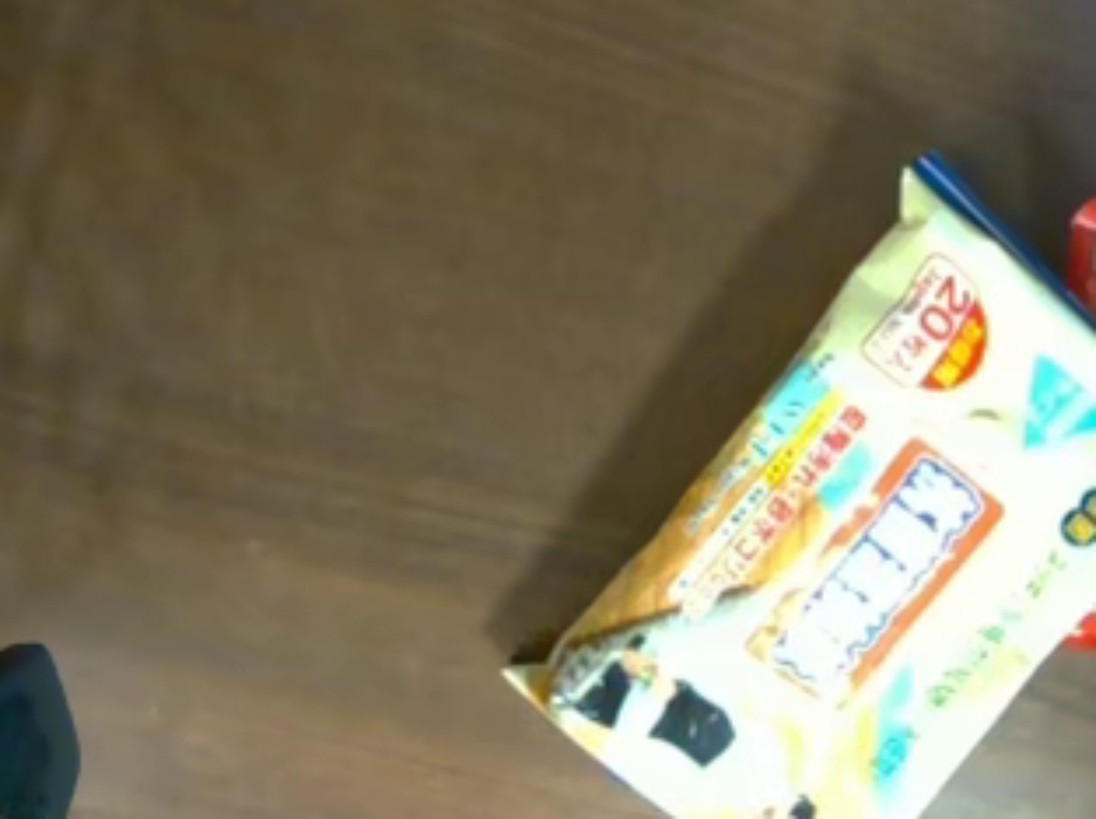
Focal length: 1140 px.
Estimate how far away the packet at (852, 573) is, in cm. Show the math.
Actual span ≈ 19.9 cm
Edges: (663, 807), (1074, 302)
Span in the image = √((1074 − 663)² + (807 − 302)²) = 651 px
Distance from the camera = focal length × actual span / span in the image = 1140 × 19.9 / 651 = 34.8 cm
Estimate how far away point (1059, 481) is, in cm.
34.2
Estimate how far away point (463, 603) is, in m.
0.374
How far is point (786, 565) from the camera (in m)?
0.342
